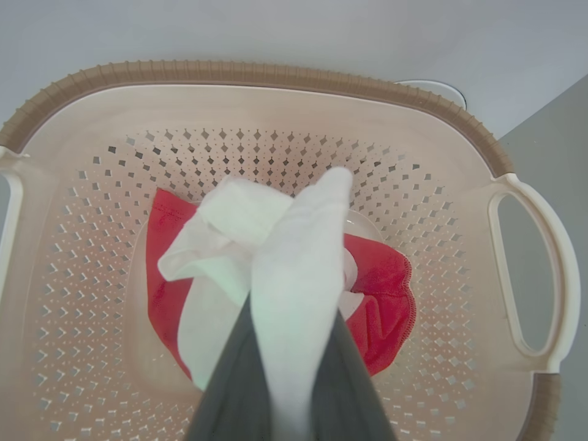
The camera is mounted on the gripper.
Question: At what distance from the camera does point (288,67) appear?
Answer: 0.206 metres

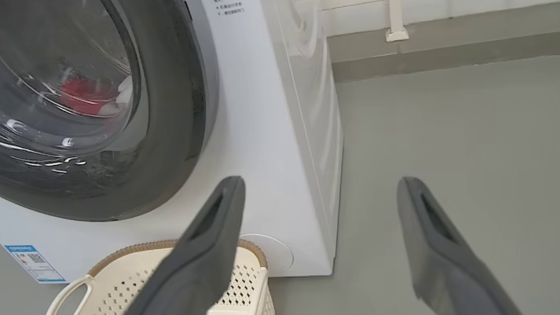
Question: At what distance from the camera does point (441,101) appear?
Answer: 1.070 metres

